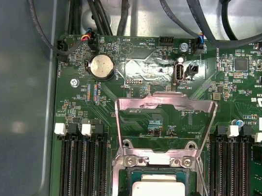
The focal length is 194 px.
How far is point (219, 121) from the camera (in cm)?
16.7
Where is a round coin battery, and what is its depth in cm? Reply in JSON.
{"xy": [101, 66], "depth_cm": 16.2}
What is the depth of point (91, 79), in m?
0.167
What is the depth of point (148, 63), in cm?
16.9
